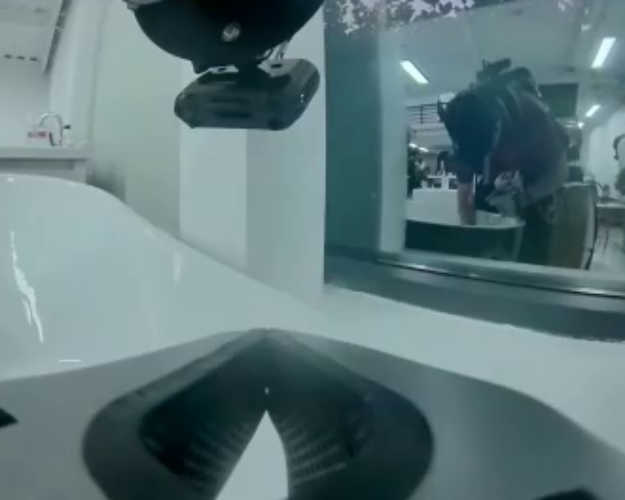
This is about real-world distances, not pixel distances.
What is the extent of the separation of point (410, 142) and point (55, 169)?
1.284 metres

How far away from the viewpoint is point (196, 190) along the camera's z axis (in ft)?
1.502

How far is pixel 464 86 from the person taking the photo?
1.842 ft

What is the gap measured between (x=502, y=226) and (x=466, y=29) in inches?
17.92

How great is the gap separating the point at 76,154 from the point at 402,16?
48.90 inches

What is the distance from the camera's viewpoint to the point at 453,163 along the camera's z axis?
636 mm

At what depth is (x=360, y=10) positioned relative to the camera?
574mm

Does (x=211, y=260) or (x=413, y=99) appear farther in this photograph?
(x=413, y=99)

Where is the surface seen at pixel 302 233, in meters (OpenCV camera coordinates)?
(-0.018, -0.027, 0.500)

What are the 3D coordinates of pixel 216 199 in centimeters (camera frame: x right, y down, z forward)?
(-15.0, -7.6, 42.6)

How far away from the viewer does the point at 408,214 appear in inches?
29.34

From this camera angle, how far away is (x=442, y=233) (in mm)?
710

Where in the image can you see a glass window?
(536, 156)

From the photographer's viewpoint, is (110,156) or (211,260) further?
(110,156)

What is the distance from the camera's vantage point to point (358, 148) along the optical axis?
71.8 cm

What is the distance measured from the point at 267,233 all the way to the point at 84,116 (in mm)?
1829

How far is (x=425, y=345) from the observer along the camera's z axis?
41.2 cm

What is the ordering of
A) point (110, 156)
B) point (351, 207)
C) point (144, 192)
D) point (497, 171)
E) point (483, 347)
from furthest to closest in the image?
point (110, 156) > point (144, 192) > point (351, 207) > point (497, 171) > point (483, 347)
